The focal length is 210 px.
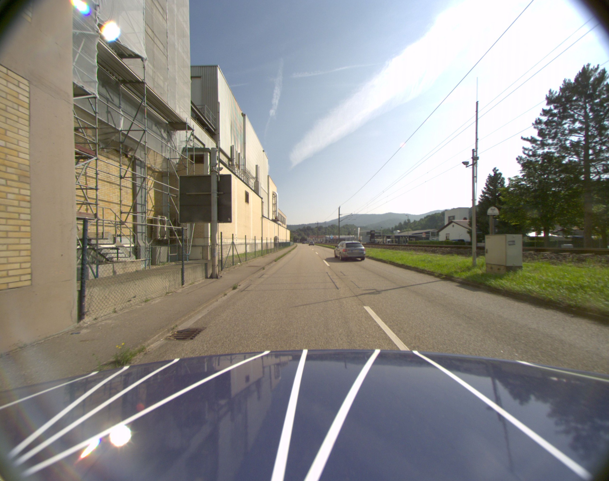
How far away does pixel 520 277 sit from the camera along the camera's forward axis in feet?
21.3

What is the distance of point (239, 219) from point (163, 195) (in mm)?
6931

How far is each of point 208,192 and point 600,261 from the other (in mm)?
13854

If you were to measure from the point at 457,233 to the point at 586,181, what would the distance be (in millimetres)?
26603

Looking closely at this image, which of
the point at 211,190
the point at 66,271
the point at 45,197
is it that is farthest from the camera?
the point at 211,190

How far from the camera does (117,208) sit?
9.00 meters

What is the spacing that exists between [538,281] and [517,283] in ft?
2.00

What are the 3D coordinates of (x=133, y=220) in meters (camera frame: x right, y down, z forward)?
(-8.79, -1.16, 10.89)

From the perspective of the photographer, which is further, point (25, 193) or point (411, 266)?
point (411, 266)

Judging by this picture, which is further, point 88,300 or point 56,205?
point 88,300

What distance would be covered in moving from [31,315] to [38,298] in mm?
241

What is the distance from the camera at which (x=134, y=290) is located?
497cm

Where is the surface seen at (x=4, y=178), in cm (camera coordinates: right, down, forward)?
(-400, -86, 284)

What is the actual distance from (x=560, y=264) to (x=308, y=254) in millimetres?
19594

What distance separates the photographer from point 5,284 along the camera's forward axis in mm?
2839

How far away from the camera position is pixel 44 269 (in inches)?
128

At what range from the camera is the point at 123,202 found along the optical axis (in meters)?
10.4

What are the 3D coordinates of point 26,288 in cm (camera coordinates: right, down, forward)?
(-399, 66, 305)

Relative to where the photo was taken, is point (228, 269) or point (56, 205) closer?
point (56, 205)

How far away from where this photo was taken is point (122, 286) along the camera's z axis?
4800 mm

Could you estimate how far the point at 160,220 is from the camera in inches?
482

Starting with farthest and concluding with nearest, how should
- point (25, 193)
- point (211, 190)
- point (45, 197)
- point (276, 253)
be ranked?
point (276, 253)
point (211, 190)
point (45, 197)
point (25, 193)

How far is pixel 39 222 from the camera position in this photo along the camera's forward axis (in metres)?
3.20
